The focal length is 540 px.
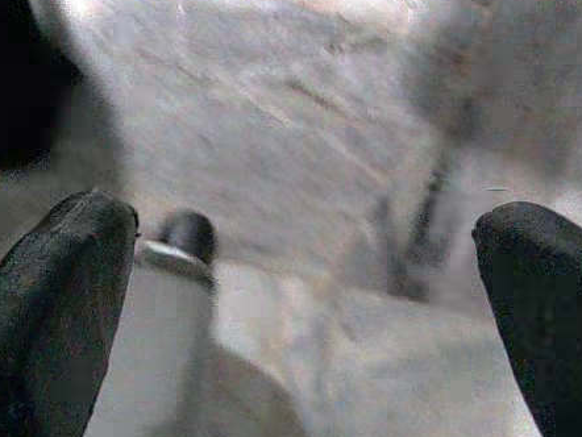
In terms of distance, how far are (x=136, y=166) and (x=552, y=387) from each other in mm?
559

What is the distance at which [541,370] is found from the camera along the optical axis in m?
0.085

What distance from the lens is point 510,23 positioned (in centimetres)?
63.1

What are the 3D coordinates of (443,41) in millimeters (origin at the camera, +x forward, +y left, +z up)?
(623, -176, 206)

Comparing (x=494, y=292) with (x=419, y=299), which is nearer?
(x=494, y=292)

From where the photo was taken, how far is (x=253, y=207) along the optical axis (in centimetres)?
61.4

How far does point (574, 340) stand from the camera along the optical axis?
2.97 inches

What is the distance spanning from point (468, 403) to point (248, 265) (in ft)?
1.057

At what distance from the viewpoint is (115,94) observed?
582 millimetres

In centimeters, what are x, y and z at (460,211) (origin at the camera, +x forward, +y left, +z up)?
(64.7, -20.1, 0.9)

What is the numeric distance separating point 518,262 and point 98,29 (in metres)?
0.590

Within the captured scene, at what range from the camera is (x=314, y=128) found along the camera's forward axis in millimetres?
613

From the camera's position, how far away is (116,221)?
0.089 metres

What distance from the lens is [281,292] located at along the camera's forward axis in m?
0.631

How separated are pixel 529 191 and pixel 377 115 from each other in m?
0.209

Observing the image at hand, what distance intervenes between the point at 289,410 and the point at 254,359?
0.247 ft

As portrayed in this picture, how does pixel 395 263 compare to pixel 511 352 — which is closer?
pixel 511 352

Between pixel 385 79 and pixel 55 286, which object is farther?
pixel 385 79

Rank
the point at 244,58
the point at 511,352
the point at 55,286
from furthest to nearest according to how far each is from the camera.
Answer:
the point at 244,58 → the point at 511,352 → the point at 55,286

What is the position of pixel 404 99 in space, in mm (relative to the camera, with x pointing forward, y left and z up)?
(623, -132, 138)

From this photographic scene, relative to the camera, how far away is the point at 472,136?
0.639 meters

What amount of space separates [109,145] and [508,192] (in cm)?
47.1

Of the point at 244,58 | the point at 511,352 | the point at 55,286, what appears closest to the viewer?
the point at 55,286
